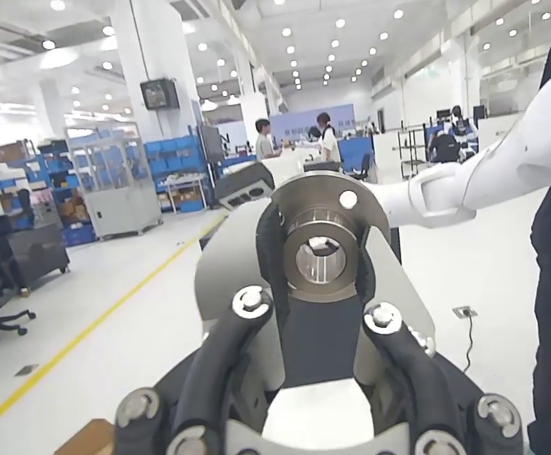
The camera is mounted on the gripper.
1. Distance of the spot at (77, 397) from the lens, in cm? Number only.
202.3
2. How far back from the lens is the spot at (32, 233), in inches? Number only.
167.0
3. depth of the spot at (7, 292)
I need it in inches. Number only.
142.6
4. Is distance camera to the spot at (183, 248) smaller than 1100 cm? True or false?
True.
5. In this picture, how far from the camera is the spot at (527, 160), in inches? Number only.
14.8
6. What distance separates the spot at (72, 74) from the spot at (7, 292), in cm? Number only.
504.2
